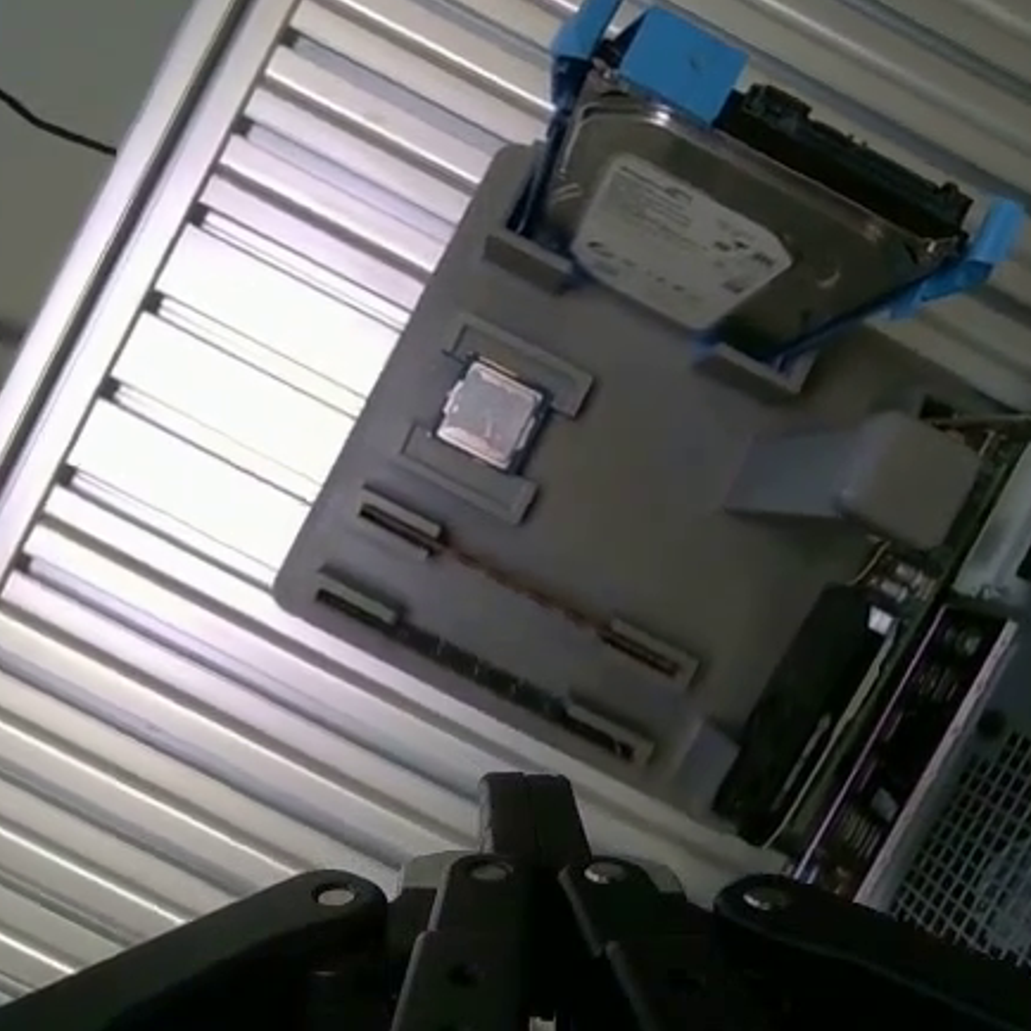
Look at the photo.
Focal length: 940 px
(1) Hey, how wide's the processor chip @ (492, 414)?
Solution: 0.035 m
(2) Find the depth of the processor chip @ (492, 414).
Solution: 0.360 m
